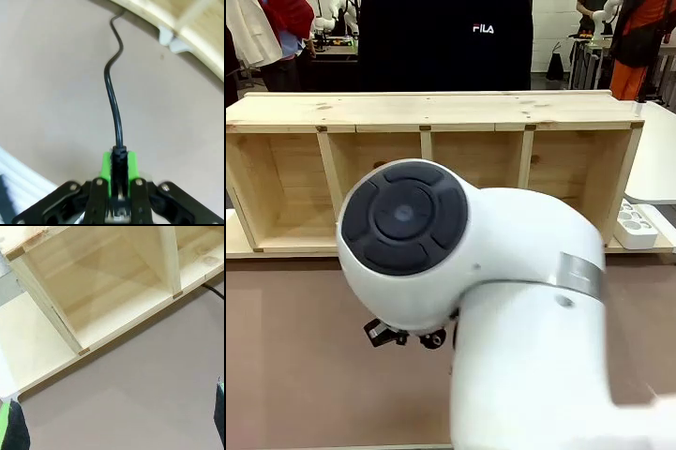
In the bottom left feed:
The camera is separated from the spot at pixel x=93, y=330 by 61 cm.
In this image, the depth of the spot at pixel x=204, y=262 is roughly 62 cm.
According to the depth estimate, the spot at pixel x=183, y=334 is 64 cm from the camera.
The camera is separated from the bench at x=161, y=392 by 60 cm.
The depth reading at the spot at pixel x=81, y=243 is 65 cm.
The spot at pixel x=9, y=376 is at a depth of 62 cm.
